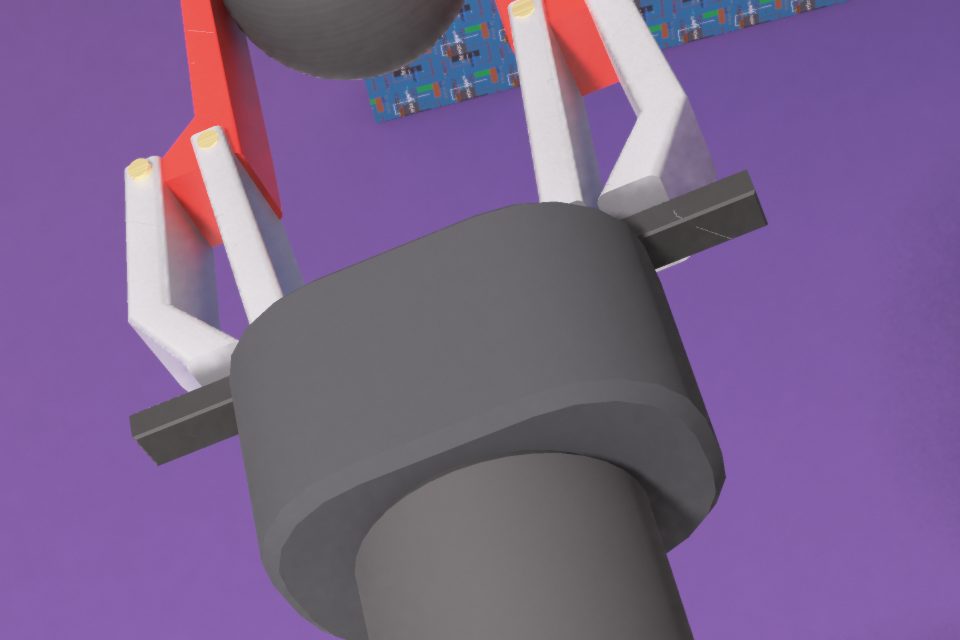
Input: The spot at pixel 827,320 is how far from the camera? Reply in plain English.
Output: The photo places the spot at pixel 827,320 at a depth of 1.81 metres.
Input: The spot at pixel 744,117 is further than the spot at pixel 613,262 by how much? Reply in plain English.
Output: Relative to the spot at pixel 613,262, the spot at pixel 744,117 is further back by 1.63 metres.
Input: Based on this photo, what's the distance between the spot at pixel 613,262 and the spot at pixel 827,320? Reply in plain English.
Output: A string stretched from the spot at pixel 613,262 to the spot at pixel 827,320 would measure 1.48 metres.
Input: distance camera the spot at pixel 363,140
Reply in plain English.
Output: The spot at pixel 363,140 is at a depth of 2.04 metres.
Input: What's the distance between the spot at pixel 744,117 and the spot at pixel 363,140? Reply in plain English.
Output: A straight line from the spot at pixel 744,117 to the spot at pixel 363,140 would be 0.37 metres long.
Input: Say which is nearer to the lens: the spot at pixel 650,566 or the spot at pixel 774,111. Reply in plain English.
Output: Of the spot at pixel 650,566 and the spot at pixel 774,111, the shallower in depth is the spot at pixel 650,566.
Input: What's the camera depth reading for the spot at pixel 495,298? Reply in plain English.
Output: The spot at pixel 495,298 has a depth from the camera of 0.35 metres.
